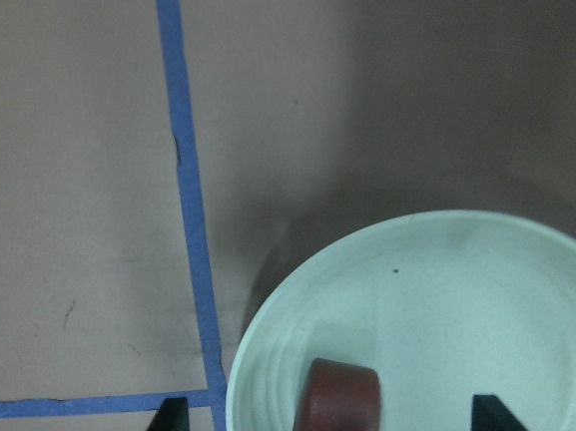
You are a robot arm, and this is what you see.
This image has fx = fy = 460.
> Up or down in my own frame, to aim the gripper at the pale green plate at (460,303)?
Up
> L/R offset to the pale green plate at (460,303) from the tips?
Right: 7.0 centimetres
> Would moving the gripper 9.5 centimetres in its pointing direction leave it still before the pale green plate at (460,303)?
Nope
